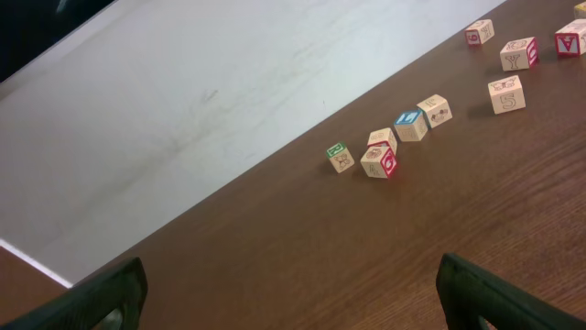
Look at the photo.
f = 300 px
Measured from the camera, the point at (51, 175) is 56.5 centimeters away.
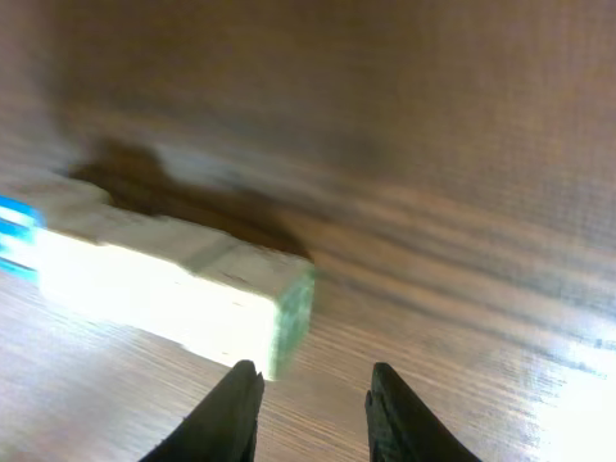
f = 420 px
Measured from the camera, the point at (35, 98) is 16.7 centimeters away.
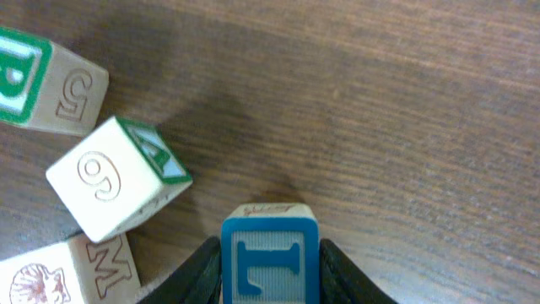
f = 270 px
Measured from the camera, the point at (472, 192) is 11.2 centimeters away.
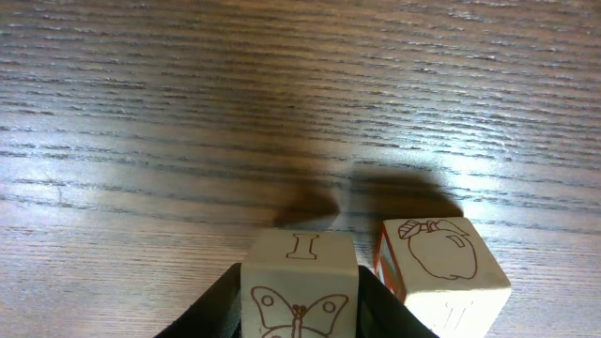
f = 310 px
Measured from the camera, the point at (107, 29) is 7.2 centimeters away.
